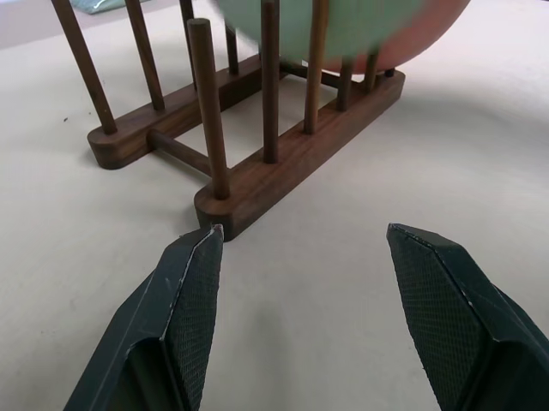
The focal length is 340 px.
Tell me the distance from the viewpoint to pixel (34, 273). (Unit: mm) 152
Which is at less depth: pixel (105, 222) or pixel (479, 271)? pixel (479, 271)
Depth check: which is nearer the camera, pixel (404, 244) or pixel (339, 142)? pixel (404, 244)
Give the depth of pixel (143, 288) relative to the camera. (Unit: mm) 69
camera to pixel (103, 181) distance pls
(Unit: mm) 201
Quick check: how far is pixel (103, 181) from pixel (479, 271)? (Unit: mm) 198
